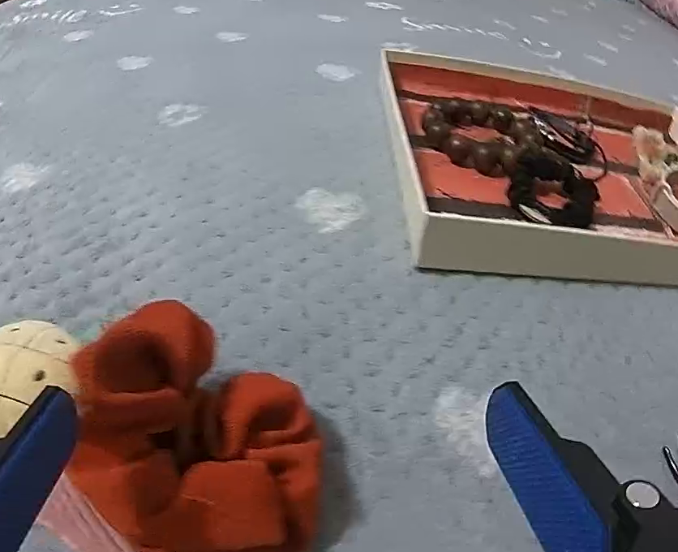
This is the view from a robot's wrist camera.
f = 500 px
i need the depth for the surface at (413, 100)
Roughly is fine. approximately 40 centimetres
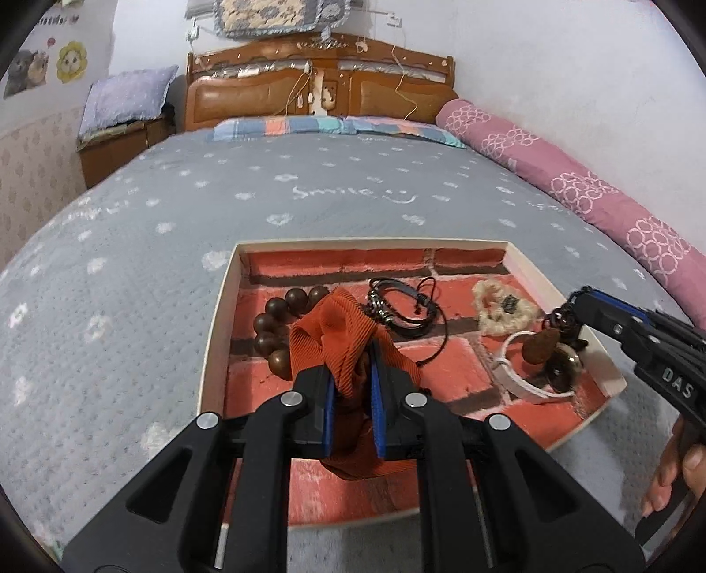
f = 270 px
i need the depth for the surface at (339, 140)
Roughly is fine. approximately 99 centimetres
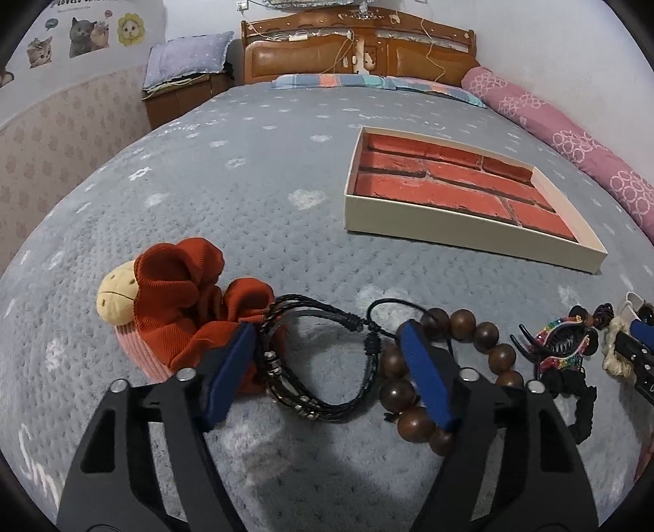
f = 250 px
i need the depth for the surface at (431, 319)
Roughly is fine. approximately 14 centimetres
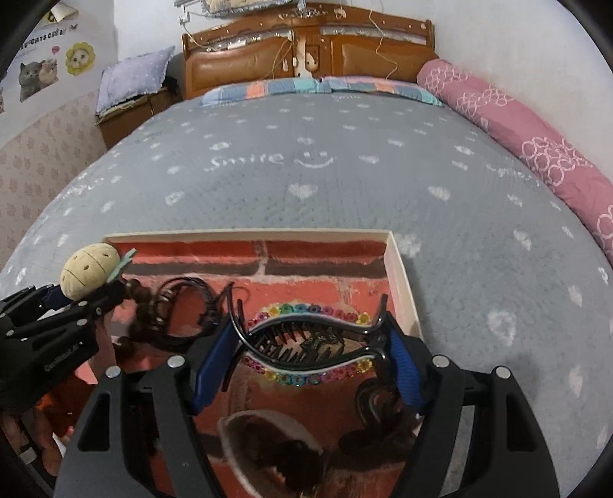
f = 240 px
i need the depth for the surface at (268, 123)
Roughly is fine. approximately 58 centimetres
